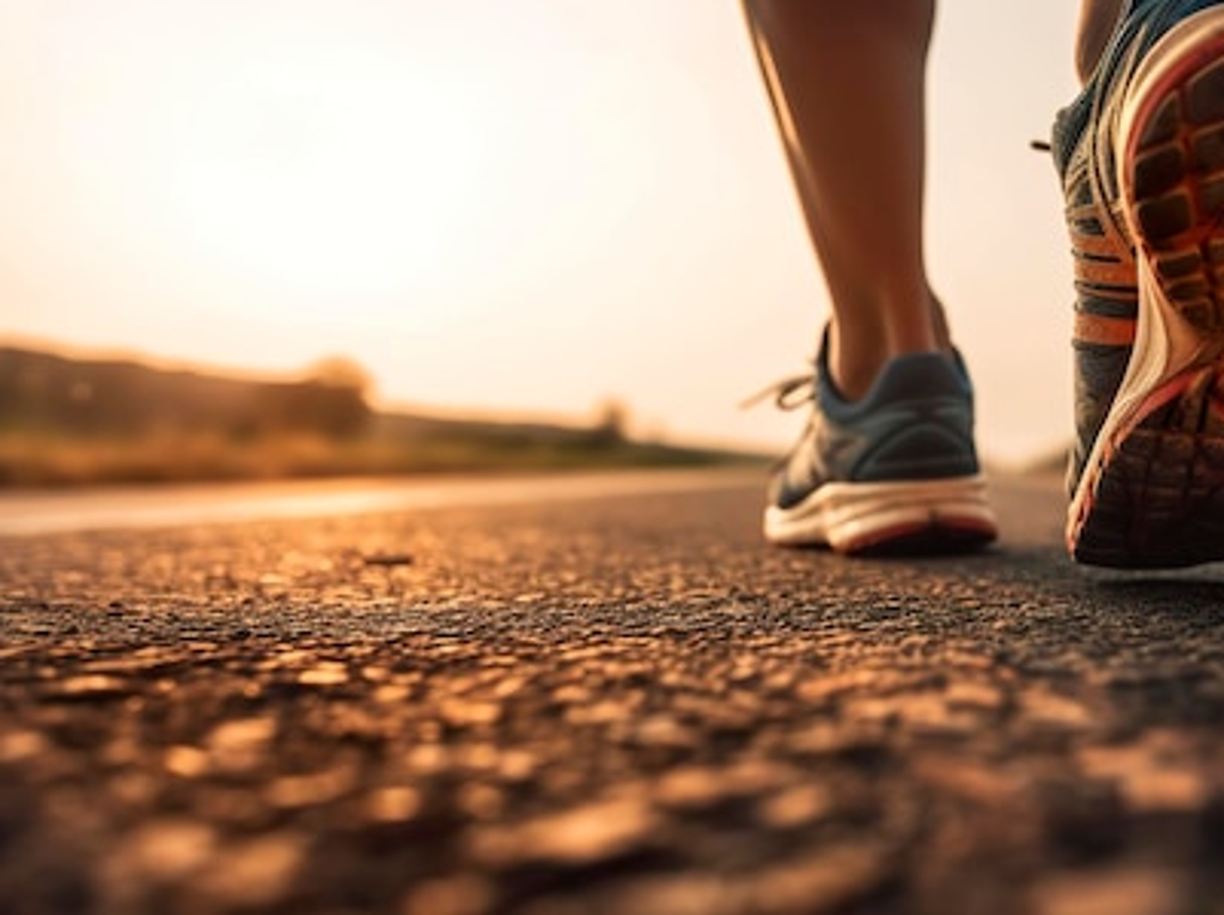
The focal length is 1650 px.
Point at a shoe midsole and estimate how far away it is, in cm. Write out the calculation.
Location: (880, 510)
Edges: (764, 523), (987, 498)
Size in the image = sqrt((987 - 764)^2 + (523 - 498)^2) = 224 px
Actual size ≈ 11.0 cm
Distance from the camera = focal length * actual size / size in the image = 1650 * 11.0 / 224 = 81.0 cm
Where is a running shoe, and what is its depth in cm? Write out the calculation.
Location: (886, 465)
Edges: (767, 529), (972, 419)
Size in the image = sqrt((972 - 767)^2 + (529 - 419)^2) = 233 px
Actual size ≈ 11.5 cm
Distance from the camera = focal length * actual size / size in the image = 1650 * 11.5 / 233 = 81.4 cm
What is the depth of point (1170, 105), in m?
0.50
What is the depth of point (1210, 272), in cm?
53.0
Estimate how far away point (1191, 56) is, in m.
0.50
